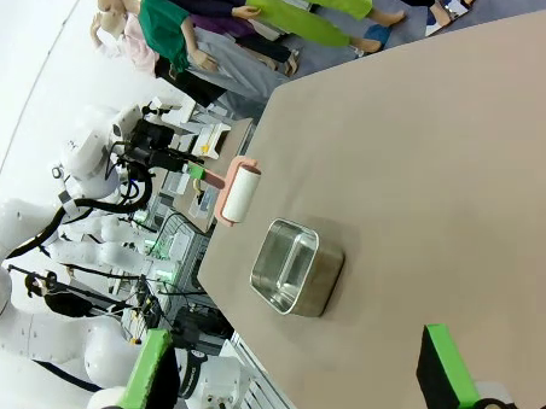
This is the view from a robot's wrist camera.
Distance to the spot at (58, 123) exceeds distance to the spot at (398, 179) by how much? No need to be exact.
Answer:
3.31 m.
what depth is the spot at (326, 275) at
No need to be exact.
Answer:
0.59 m.
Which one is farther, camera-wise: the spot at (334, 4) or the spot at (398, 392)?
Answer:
The spot at (334, 4).
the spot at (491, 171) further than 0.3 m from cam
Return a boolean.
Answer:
True
